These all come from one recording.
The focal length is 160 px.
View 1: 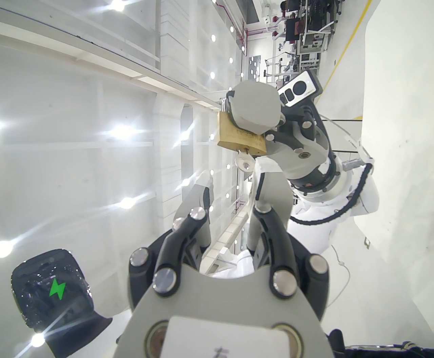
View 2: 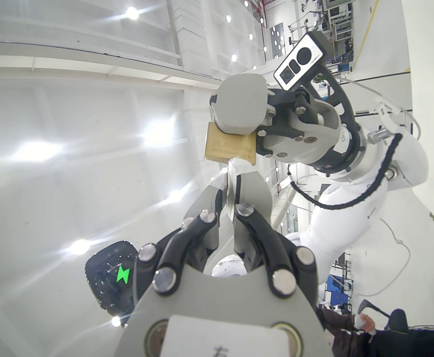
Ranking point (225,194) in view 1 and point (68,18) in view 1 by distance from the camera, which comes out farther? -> Point (225,194) in view 1.
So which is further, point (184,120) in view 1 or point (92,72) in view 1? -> I think point (184,120) in view 1.
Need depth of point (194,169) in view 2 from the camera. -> The depth is 4.0 meters.
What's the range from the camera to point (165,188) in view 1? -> Approximately 4.0 meters.
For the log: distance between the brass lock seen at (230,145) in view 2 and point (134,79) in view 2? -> roughly 3.2 meters
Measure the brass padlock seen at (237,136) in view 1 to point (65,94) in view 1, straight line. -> Around 3.4 meters.
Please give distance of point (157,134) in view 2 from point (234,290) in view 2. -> Just about 3.5 meters.
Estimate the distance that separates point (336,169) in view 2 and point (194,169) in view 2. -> That's roughly 3.8 meters.
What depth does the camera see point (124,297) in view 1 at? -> 3.4 meters or so.
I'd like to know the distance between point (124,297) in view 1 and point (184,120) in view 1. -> About 4.5 meters.
